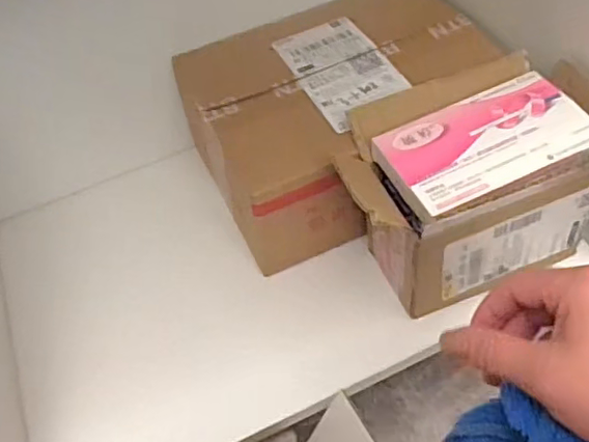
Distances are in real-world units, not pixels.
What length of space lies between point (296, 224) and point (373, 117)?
10.5cm

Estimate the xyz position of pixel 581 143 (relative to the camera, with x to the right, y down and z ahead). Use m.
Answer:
(0.187, -0.050, 0.401)

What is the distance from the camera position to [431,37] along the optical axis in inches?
20.30

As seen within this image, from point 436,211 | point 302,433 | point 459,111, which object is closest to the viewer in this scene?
point 436,211

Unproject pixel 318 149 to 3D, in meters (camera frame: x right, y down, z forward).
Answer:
(0.018, -0.053, 0.460)

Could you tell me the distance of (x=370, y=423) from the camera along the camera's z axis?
0.592 m

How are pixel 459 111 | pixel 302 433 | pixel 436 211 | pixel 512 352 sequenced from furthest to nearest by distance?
pixel 302 433 > pixel 459 111 > pixel 436 211 > pixel 512 352

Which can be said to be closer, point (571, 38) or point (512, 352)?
point (512, 352)

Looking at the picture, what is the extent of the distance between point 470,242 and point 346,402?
0.142m

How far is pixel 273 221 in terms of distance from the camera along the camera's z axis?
49.1cm

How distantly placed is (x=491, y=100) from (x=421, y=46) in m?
0.105

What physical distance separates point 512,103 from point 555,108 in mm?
28

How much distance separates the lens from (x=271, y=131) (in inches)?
18.69

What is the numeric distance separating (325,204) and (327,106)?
7.7cm

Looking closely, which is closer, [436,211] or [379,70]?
[436,211]

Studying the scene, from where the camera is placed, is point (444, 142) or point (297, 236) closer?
point (444, 142)

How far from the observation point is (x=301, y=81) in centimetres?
50.2

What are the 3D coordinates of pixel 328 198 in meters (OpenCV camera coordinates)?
(0.027, -0.018, 0.487)

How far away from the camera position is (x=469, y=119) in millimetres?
427

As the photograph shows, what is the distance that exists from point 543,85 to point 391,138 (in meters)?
0.115

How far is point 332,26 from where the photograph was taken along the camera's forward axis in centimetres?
54.7

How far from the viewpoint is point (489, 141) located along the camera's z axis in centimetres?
41.4

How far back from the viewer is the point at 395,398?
0.617 metres
